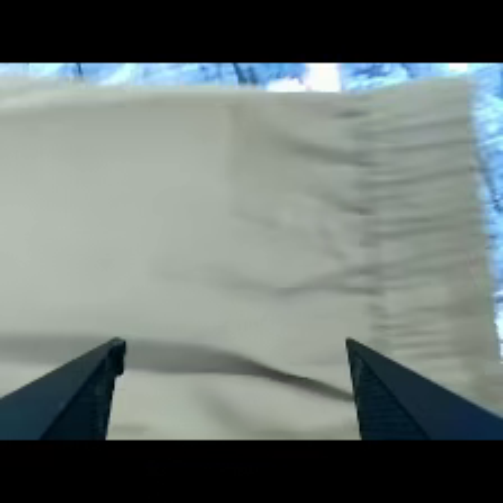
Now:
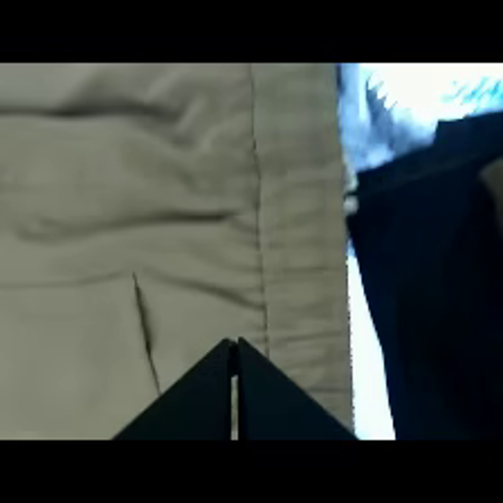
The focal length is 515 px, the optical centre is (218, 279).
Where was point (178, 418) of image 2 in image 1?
on the gripper
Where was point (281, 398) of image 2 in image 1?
on the gripper
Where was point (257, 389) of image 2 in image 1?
on the gripper
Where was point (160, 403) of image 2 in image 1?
on the gripper
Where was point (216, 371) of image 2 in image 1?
on the gripper
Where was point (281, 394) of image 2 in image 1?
on the gripper
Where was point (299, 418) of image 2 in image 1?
on the gripper
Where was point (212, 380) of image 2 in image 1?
on the gripper
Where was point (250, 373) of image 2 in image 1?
on the gripper
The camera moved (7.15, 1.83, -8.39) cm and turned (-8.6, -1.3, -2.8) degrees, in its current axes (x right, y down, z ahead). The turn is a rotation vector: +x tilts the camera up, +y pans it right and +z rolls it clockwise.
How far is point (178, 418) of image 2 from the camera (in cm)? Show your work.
Match in image 1: it moves with the camera, so can't triangulate
Depth ≈ 13.0 cm
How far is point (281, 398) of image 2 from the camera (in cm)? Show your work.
Match in image 1: it moves with the camera, so can't triangulate
Depth ≈ 14.2 cm
